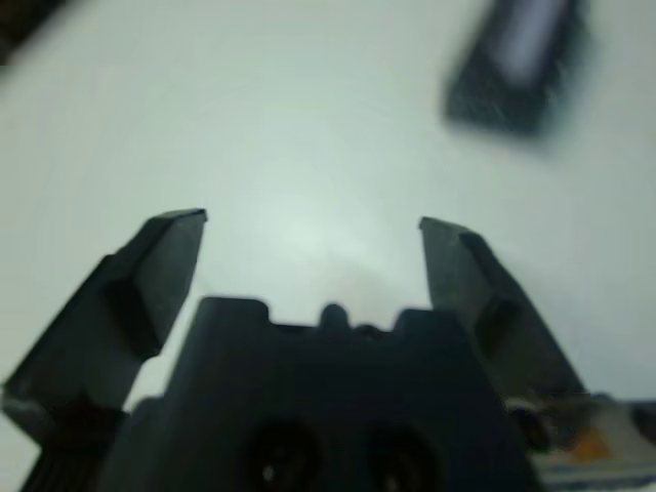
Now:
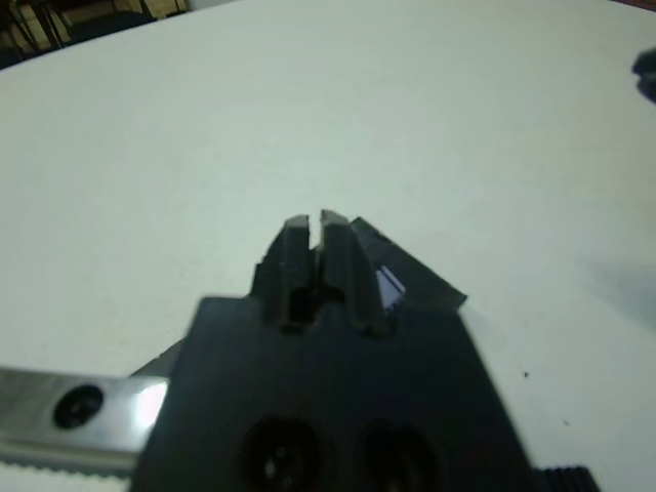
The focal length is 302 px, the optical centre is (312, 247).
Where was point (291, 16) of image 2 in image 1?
out of view
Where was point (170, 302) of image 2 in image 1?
[409, 109]
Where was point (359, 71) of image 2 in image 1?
out of view
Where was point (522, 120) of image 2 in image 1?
out of view
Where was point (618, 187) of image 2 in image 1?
out of view
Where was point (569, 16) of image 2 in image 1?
out of view
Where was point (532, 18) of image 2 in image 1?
out of view
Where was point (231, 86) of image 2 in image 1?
out of view
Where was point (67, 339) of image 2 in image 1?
[365, 145]
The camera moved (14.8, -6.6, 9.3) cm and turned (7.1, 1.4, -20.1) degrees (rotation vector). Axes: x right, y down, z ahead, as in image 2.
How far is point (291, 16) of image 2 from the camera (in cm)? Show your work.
Match in image 1: out of view, so can't triangulate
Depth: about 30.5 cm
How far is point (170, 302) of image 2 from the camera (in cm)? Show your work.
Match in image 1: (409, 109)
Lens distortion: small
Corrected for the turn = (409, 109) rotated by (-7.1, -1.4, 20.1) degrees = (431, 190)
Shift in x = 431 - 170 = 261 px
Pixels from centre = 431 - 312 = 119 px
Depth = (focal length * move right - pixels from centre * move ahead) / shift = (302 * 14.8 - 119 * 9.3) / 261 = (4469.6 - 1106.7) / 261 = 3362.9 / 261 = 12.9 cm
